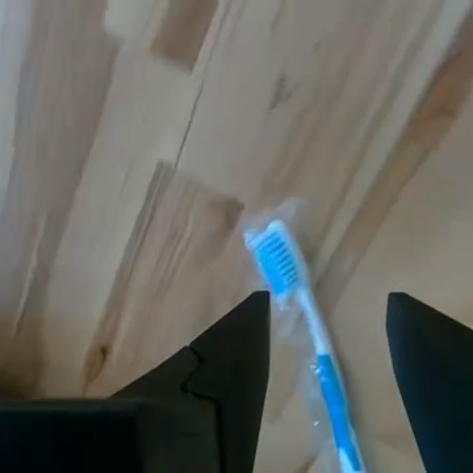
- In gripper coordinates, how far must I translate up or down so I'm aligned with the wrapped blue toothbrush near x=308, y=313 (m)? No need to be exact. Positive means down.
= 0.05
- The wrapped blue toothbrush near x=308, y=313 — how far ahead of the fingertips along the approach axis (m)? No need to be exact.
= 0.08
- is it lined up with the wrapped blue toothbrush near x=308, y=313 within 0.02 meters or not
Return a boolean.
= false
